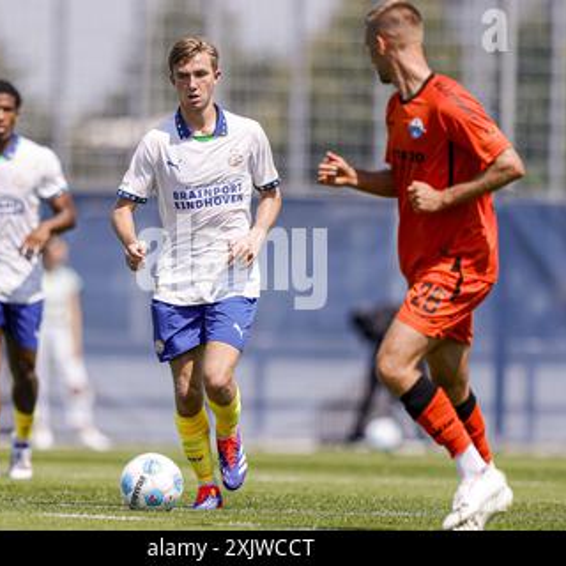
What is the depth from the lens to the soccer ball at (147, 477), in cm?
1010.2
